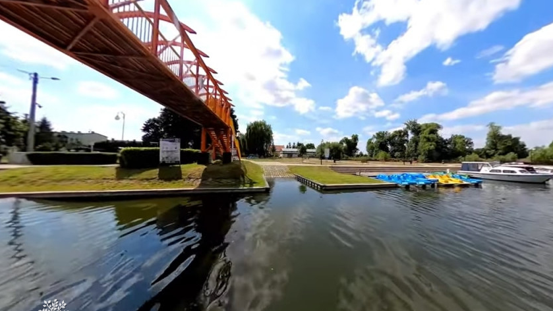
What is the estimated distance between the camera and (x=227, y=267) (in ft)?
18.4

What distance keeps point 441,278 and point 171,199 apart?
1249 centimetres

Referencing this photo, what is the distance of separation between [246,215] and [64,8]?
836 cm

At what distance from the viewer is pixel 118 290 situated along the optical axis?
452cm

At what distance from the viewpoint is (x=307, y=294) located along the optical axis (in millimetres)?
4535

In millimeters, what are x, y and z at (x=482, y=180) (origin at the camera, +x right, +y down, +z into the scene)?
(26306, 3138, 27989)

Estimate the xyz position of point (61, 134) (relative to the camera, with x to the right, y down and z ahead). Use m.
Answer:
(-43.78, -4.42, 49.14)

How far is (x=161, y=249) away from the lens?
6476 millimetres

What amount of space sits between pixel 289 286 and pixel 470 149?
75707mm

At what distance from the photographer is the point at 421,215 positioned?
10.6 metres

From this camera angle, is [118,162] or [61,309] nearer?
[61,309]

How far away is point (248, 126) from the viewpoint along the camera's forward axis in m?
54.5

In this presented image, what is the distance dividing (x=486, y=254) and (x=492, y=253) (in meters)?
0.23

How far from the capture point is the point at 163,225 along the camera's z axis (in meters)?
8.65

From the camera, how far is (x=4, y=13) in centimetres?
582

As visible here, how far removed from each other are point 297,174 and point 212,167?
368 inches

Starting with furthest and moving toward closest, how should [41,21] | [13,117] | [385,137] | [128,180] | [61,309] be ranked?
[385,137] → [13,117] → [128,180] → [41,21] → [61,309]

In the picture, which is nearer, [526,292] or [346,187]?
[526,292]

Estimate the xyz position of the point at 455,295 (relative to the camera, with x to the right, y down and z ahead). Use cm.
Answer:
(359, 280, 446)

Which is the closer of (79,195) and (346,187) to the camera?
(79,195)

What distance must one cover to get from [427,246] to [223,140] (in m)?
22.9

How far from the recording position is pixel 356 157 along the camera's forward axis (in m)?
66.8

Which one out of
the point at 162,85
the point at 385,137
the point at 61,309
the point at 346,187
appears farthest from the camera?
the point at 385,137
